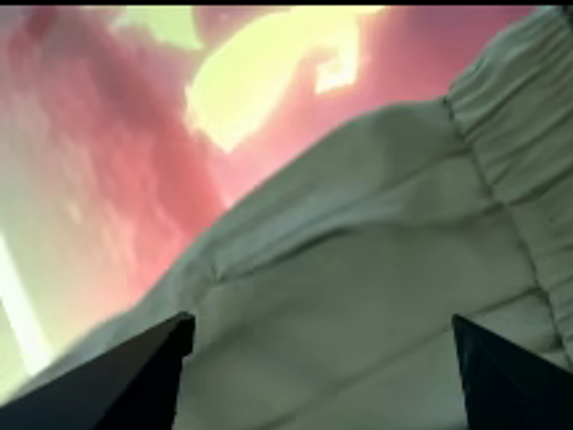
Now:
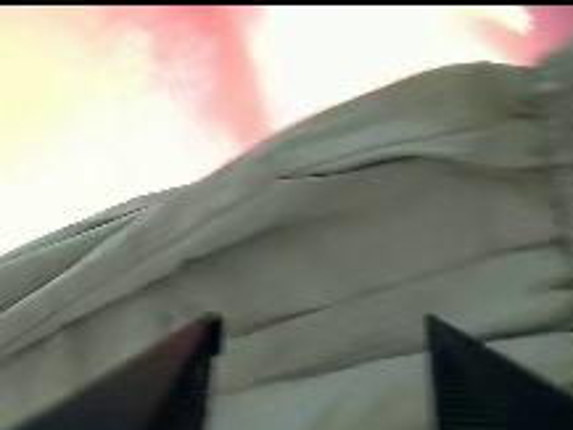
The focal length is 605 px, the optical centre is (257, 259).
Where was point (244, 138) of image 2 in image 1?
[186, 230]
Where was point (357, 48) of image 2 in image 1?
[277, 102]
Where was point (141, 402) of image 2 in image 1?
on the gripper
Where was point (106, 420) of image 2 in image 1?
on the gripper
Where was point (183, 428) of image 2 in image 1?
on the gripper
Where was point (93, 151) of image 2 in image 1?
[46, 281]
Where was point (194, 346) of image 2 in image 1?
on the gripper
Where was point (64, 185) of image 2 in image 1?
[27, 324]
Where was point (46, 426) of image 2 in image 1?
on the gripper
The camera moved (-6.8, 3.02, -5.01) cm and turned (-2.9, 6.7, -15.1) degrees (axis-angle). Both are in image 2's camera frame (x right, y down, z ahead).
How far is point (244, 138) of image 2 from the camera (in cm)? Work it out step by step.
Match in image 1: (186, 230)
Lens distortion: small
With the camera's turn undone = (186, 230) rotated by (2.9, -6.7, 15.1) degrees = (128, 171)
Parallax in x = 128 − 244 = -116 px
Pixels from centre = 128 − 257 = -129 px
Depth = (focal length × move right − pixels from centre × move ahead) ÷ parallax = (605 × (-6.8) − (-129) × (-5.01)) ÷ (-116) = (-4114 − 646.29) ÷ (-116) = -4760.29 ÷ (-116) = 41.0 cm
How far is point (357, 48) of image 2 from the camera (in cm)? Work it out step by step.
Match in image 1: (277, 102)
Lens distortion: small
With the camera's turn undone = (277, 102) rotated by (2.9, -6.7, 15.1) degrees = (252, 71)
Parallax in x = 252 − 357 = -105 px
Pixels from centre = 252 − 257 = -5 px
Depth = (focal length × move right − pixels from centre × move ahead) ÷ parallax = (605 × (-6.8) − (-5) × (-5.01)) ÷ (-105) = (-4114 − 25.05) ÷ (-105) = -4139.05 ÷ (-105) = 39.4 cm
